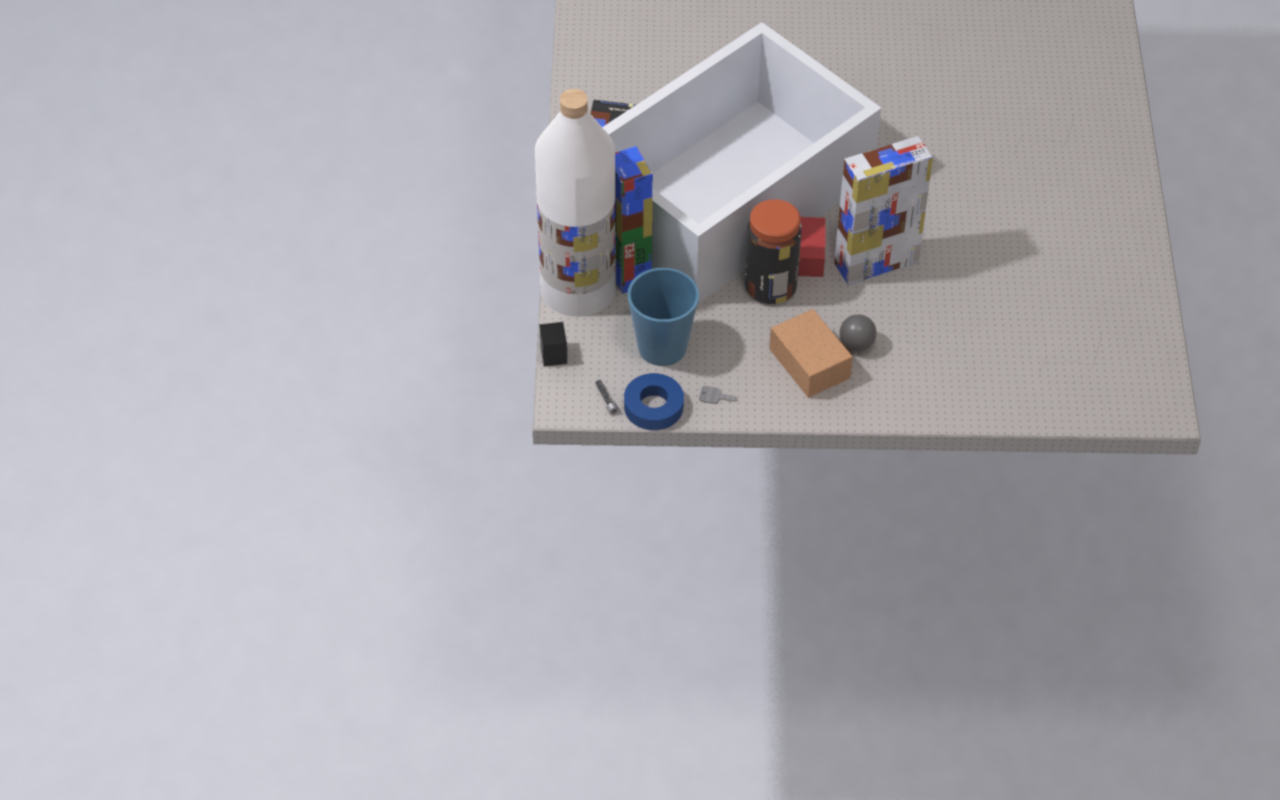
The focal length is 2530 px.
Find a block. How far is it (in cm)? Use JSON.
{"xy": [812, 247], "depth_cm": 296.7}
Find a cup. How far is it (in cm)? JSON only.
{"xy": [663, 314], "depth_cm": 291.0}
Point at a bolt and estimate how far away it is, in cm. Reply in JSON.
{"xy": [607, 398], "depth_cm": 285.4}
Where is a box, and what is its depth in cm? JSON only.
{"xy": [882, 209], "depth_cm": 289.1}
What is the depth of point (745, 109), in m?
3.148
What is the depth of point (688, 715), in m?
3.468
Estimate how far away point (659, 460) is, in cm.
374.0
